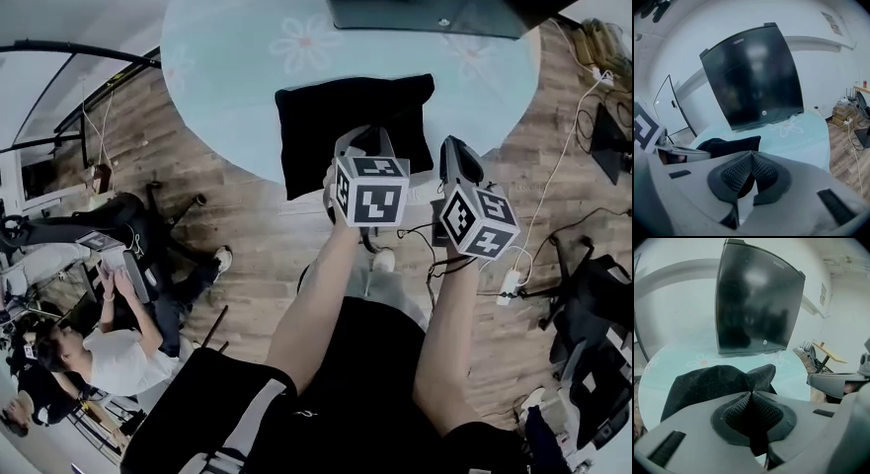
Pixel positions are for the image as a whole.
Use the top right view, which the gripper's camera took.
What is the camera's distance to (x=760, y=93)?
28.4cm

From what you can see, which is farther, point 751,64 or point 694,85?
point 694,85

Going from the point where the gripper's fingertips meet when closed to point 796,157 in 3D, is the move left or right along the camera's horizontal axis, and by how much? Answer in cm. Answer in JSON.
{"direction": "right", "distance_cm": 13.1}

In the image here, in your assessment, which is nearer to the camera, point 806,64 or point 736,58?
point 736,58

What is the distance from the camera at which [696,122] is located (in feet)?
3.77

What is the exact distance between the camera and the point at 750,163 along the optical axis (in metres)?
0.10

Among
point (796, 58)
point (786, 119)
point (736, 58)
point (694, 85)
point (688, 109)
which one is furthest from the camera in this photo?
point (688, 109)

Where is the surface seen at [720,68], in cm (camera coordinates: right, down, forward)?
(-13.6, -21.7, 24.9)

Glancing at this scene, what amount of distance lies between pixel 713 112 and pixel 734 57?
1.00 metres

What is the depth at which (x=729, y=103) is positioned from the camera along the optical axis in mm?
318

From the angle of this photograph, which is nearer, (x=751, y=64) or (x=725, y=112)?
(x=751, y=64)

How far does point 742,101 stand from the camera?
0.997 feet

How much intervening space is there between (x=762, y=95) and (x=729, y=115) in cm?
18.4

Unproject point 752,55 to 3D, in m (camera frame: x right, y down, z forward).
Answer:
(0.001, -0.249, 0.221)

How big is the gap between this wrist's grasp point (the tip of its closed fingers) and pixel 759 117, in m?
0.23

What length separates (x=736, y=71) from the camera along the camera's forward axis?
25.2 centimetres

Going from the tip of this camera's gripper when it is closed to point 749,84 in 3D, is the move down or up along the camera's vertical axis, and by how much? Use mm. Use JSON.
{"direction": "up", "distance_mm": 192}

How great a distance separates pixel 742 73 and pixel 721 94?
13.5 cm

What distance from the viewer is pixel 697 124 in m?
1.17

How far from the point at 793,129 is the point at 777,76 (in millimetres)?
225

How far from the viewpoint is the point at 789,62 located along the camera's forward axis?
0.22m

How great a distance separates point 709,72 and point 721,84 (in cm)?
9.1

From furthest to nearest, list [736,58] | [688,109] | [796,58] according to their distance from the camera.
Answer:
1. [688,109]
2. [796,58]
3. [736,58]

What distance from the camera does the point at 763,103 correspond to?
30.0 cm

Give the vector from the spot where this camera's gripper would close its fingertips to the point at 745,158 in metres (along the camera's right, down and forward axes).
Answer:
(-0.001, 0.003, -0.021)

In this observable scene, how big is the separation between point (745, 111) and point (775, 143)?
19.1 cm

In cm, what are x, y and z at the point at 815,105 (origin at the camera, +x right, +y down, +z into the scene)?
(103.9, -20.3, 88.7)
